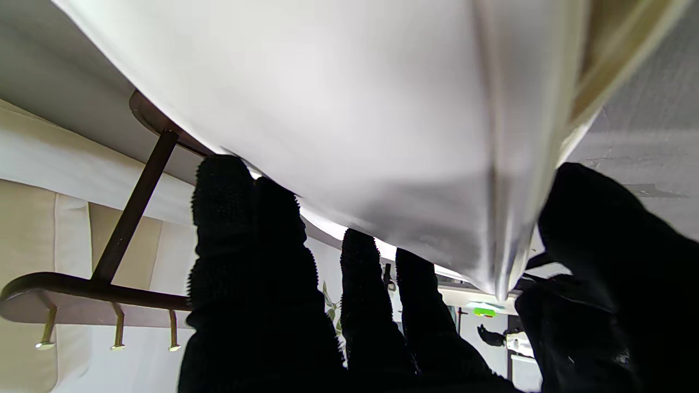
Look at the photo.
Given pixel x=177, y=147 and pixel x=115, y=86, return the one closer to the camera.
Answer:
pixel x=115, y=86
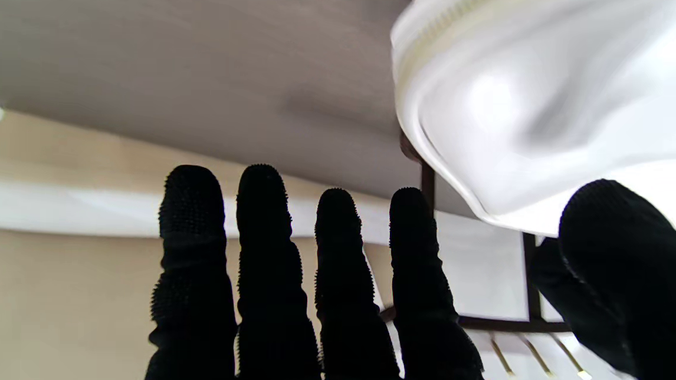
Given pixel x=217, y=116 and pixel x=60, y=19, return the one closer to the camera.
Answer:
pixel x=60, y=19
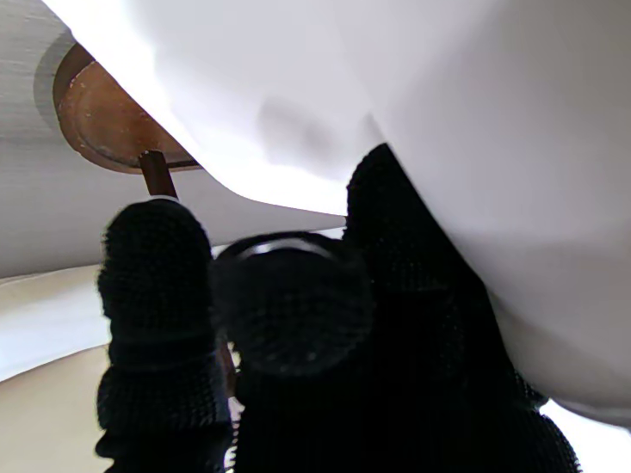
Given pixel x=32, y=307 and pixel x=67, y=105, return the one closer to the camera.
Answer:
pixel x=67, y=105
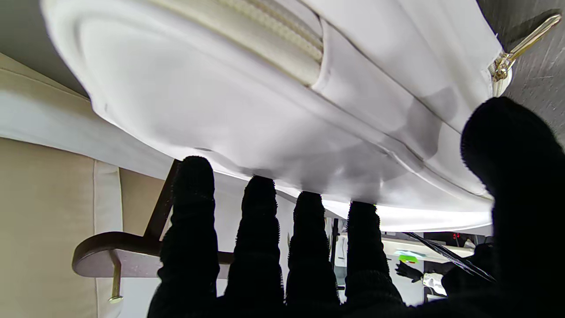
Given pixel x=47, y=246 and pixel x=129, y=167, return the one closer to the camera.
Answer:
pixel x=47, y=246
